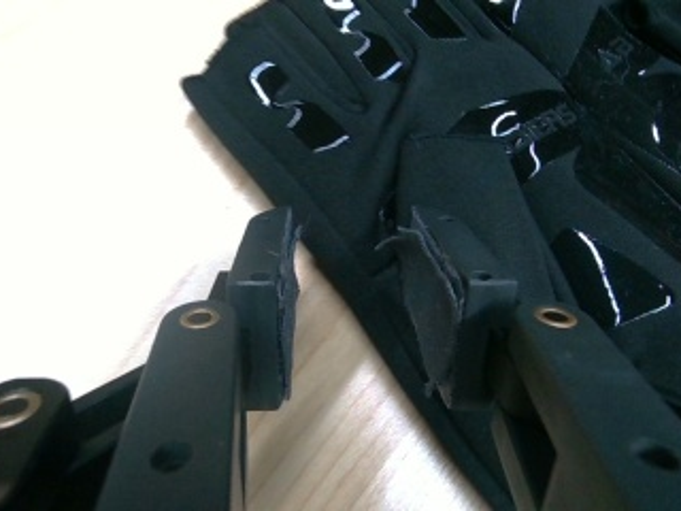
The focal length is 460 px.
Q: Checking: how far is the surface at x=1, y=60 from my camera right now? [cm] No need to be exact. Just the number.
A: 12
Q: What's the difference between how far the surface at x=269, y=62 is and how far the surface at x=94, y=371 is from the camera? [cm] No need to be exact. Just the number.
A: 3
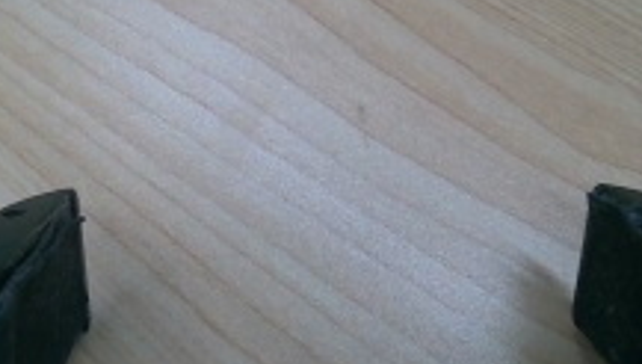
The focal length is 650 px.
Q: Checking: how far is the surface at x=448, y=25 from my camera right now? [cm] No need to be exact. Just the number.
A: 13
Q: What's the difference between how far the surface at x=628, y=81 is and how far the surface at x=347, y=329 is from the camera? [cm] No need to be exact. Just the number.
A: 3
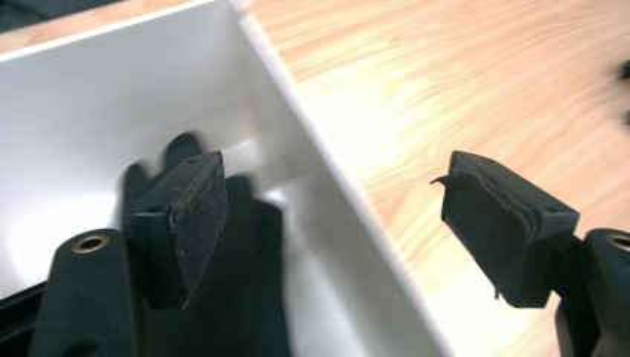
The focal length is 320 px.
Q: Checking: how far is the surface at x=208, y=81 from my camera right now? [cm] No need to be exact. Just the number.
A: 21
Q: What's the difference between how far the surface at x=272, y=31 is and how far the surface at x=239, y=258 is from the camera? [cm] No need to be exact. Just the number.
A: 11
